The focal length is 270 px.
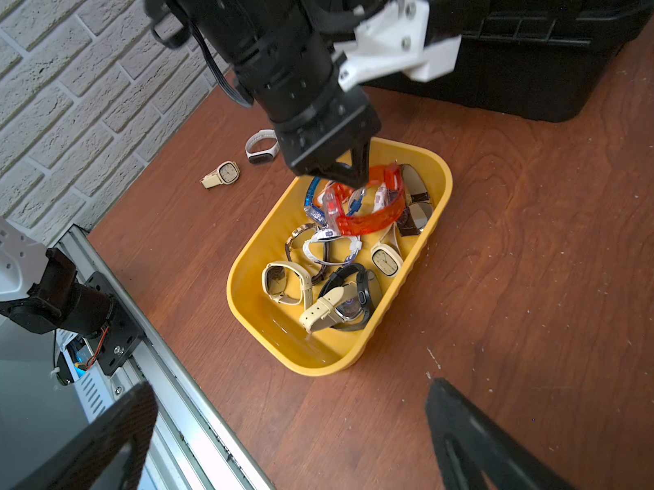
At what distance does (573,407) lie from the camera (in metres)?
0.235

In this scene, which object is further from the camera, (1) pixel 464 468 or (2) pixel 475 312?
(2) pixel 475 312

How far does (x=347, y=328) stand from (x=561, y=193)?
0.833ft

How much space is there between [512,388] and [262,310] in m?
0.244

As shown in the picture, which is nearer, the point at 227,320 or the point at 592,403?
the point at 592,403

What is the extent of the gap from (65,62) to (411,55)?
26.39 inches

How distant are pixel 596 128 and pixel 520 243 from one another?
0.157m

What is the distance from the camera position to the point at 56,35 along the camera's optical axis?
0.450 meters

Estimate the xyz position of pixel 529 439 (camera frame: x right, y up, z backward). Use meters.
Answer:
(0.151, -0.138, -0.231)

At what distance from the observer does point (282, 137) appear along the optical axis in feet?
0.631

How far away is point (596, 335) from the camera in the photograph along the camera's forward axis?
252 millimetres

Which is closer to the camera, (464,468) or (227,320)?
(464,468)

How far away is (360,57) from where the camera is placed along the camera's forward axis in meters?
0.184

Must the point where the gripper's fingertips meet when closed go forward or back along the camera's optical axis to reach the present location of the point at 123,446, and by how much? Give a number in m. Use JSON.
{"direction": "back", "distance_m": 0.030}

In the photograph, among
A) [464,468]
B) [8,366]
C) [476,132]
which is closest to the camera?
[464,468]

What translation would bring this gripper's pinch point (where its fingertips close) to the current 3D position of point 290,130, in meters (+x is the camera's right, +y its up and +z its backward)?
(-0.015, 0.123, -0.091)

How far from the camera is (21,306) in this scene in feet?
0.944

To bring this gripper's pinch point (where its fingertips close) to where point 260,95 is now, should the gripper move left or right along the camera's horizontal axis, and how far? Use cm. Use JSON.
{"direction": "left", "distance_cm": 3.2}

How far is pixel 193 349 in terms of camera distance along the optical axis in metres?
0.340

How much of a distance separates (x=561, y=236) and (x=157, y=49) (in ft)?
2.677

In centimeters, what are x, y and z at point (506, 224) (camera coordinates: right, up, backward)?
(18.3, 2.0, -31.1)

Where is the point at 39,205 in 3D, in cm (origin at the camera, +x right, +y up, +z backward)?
(-60.0, 7.6, -50.0)

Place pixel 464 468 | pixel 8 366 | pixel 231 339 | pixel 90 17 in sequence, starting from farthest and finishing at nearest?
pixel 90 17, pixel 8 366, pixel 231 339, pixel 464 468

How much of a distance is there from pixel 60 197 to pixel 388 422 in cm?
72.7

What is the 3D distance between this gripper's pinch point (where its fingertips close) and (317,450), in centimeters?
21.1

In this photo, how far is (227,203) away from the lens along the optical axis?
45.1cm

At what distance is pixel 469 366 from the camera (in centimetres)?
26.2
